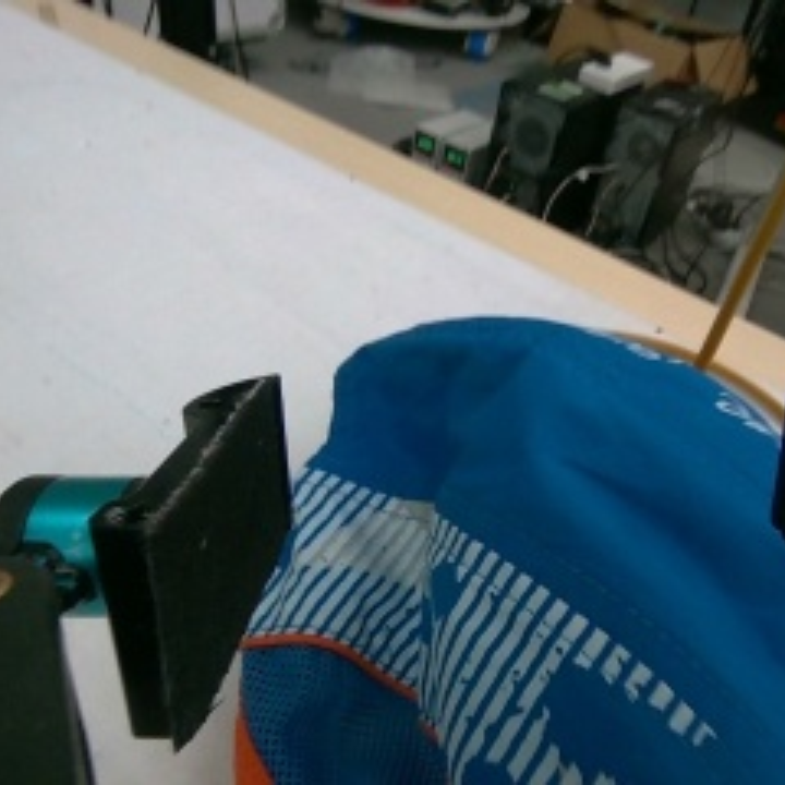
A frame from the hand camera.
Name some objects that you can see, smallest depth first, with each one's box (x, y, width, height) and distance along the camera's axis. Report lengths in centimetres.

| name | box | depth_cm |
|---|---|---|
| black speaker | [487, 62, 134, 167] | 146.8 |
| black speaker | [592, 82, 131, 167] | 154.9 |
| white power adapter | [579, 52, 72, 43] | 156.2 |
| cardboard box | [546, 0, 203, 98] | 228.5 |

